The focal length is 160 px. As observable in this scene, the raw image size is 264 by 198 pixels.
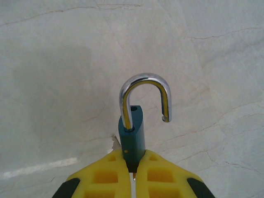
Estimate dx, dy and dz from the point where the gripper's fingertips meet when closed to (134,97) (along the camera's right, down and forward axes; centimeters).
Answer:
(0.2, -3.7, 3.3)

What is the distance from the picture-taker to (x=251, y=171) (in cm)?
20.3

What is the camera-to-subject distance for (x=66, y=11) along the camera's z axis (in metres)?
0.098

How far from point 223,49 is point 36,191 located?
7.51 inches

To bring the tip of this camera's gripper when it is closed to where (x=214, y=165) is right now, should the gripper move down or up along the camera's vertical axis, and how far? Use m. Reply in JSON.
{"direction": "down", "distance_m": 0.037}

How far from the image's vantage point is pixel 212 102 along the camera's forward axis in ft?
0.509

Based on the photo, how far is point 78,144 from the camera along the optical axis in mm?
118

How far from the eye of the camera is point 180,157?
0.156 metres

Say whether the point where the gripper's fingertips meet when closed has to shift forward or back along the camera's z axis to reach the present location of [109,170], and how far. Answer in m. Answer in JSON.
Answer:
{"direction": "back", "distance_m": 0.021}

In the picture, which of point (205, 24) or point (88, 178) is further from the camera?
point (205, 24)

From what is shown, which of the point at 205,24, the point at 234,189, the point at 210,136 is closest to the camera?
the point at 205,24

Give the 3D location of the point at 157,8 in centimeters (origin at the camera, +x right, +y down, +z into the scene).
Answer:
(2.0, -6.6, 11.7)

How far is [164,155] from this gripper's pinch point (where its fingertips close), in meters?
0.065

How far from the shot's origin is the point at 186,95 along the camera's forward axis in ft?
0.468

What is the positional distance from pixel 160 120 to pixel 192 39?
2.88 inches

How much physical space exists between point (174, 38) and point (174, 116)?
6.5 cm

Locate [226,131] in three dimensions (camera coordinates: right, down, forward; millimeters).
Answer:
(102, 34, 171)

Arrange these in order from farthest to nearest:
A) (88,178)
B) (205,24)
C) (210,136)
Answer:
(210,136) → (205,24) → (88,178)

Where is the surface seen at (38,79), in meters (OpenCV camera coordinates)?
(-0.057, -0.013, 0.100)

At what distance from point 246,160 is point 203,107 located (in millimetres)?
107

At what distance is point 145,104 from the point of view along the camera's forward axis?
13.0 cm

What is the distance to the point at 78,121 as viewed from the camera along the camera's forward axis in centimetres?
11.4

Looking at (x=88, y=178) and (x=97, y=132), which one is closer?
(x=88, y=178)

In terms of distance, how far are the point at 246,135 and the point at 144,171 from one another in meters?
0.172

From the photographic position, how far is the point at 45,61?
3.92 inches

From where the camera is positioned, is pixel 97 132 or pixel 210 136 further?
pixel 210 136

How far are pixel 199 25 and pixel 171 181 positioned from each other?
0.123m
